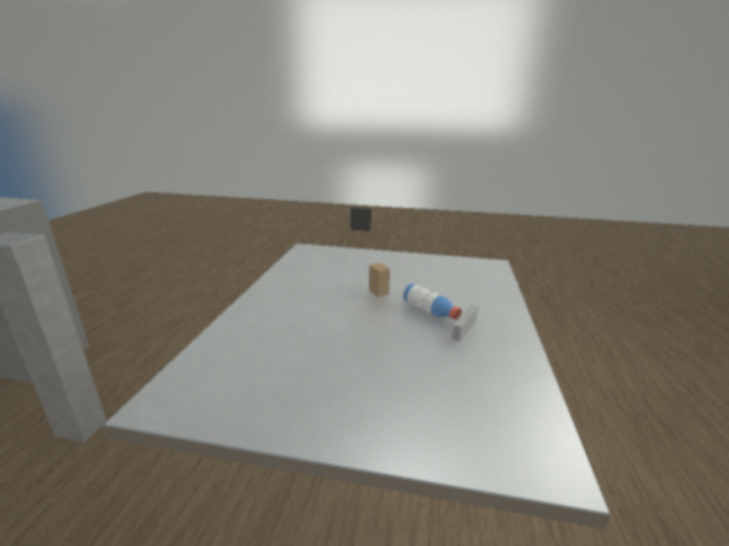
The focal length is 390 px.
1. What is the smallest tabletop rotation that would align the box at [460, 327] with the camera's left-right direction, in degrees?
57
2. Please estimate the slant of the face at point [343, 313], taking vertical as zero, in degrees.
90
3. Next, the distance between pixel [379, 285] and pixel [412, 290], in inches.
3.5
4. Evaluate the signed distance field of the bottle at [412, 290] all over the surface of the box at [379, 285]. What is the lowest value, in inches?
2.3
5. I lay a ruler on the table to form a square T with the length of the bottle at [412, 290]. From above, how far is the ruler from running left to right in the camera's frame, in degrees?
43
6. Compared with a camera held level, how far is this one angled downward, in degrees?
24
